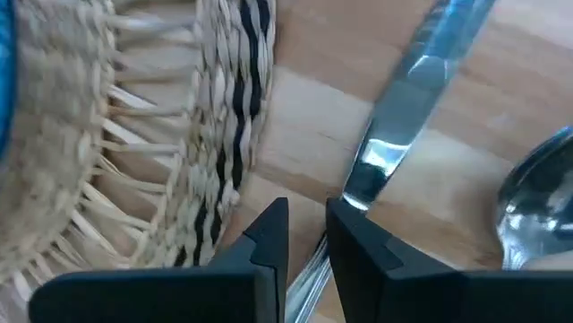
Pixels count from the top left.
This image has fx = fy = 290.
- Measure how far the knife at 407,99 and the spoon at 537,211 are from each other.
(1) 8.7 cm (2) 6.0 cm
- (2) 6.0 cm
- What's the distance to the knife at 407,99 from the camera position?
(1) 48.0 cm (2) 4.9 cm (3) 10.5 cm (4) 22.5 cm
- (3) 10.5 cm
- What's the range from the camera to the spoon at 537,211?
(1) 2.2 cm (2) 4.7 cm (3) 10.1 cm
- (3) 10.1 cm
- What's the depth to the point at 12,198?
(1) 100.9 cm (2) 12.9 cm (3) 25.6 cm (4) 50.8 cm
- (2) 12.9 cm
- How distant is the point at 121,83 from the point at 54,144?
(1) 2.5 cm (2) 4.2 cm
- (2) 4.2 cm
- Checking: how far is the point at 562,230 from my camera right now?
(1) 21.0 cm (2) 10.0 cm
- (2) 10.0 cm
